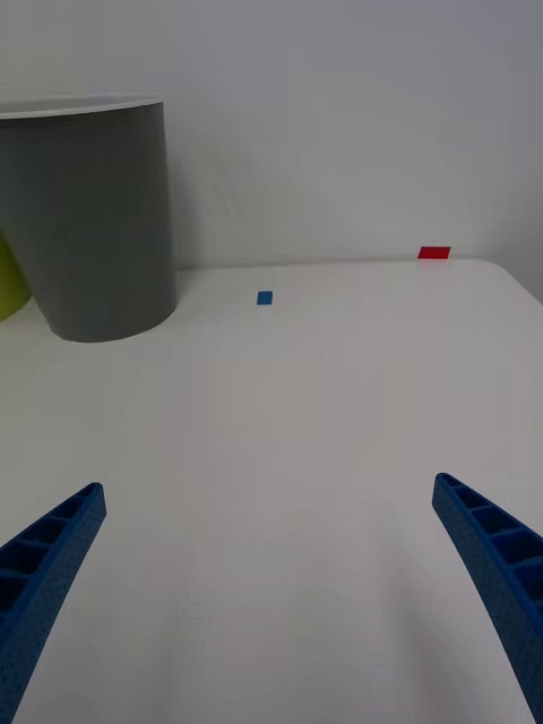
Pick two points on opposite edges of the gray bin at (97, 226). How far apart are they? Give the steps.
Physical size ≈ 29.4 cm
Edges: (76, 96), (94, 342)
Apparent size = √((94 - 76)² + (342 - 96)²) = 247 px
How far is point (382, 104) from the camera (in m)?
0.53
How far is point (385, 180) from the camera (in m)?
0.58
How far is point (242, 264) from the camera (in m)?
0.65
